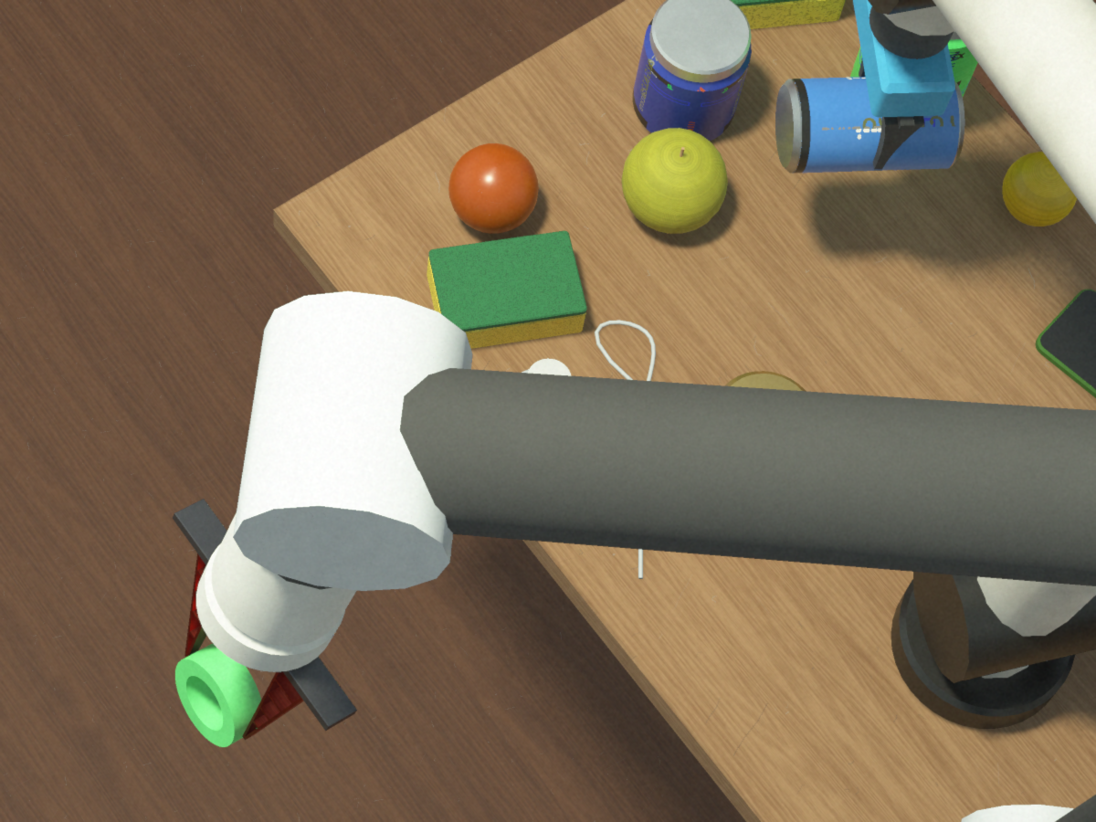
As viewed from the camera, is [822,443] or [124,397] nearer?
[822,443]

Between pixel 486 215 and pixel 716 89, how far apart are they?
0.641 feet

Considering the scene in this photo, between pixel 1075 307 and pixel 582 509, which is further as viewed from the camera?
pixel 1075 307

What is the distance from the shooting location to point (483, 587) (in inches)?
104.66

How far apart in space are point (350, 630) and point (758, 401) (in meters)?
1.62

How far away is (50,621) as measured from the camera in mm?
2600

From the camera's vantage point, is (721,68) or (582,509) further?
(721,68)

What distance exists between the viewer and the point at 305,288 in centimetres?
279.3

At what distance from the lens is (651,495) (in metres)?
1.04

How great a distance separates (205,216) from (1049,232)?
47.10 inches

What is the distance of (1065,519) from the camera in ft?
3.29

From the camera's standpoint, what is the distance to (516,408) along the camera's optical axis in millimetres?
1060

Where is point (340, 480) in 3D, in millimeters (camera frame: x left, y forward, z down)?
(87, 1048, 29)

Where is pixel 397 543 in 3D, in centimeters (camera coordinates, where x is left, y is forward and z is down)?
(6.5, 107.3, 5.7)

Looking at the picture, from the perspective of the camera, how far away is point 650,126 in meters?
1.91

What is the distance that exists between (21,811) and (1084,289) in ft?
4.04

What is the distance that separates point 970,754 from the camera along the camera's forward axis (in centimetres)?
172.5
